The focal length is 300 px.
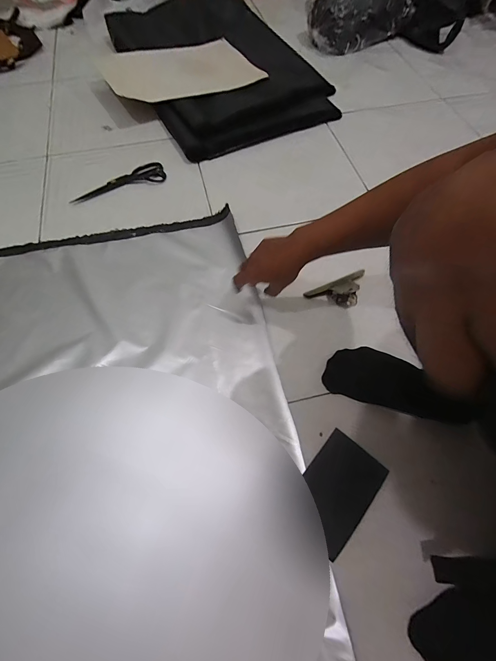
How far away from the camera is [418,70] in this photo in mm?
1050

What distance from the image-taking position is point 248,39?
1.02m

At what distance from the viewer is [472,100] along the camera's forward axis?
0.99 m

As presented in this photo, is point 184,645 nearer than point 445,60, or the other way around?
point 184,645

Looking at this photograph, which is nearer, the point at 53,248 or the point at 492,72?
the point at 53,248

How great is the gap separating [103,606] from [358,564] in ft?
1.18

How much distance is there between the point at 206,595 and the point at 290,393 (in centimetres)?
31.5

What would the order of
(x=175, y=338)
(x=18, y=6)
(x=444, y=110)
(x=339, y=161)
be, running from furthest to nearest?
(x=18, y=6)
(x=444, y=110)
(x=339, y=161)
(x=175, y=338)

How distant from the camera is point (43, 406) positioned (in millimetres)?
507

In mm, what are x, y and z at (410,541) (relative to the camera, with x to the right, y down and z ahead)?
(233, 303, 440)

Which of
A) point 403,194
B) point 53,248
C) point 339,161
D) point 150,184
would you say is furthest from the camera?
point 339,161

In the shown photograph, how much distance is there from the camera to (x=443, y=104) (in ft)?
3.22

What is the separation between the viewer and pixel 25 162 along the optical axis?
812 millimetres

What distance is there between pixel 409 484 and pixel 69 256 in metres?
0.77

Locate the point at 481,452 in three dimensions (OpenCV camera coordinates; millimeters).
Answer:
(329, 172, 435)

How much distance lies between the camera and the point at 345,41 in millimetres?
1068

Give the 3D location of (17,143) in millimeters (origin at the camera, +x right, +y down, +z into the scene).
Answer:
(-896, -729, 1142)

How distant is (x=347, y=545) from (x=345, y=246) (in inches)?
17.01

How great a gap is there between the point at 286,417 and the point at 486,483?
11.30 inches

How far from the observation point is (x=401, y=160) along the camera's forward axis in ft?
2.69

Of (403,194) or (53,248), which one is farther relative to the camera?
(53,248)

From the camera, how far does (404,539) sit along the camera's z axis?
44.3 centimetres

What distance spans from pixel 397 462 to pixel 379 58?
1.36 meters
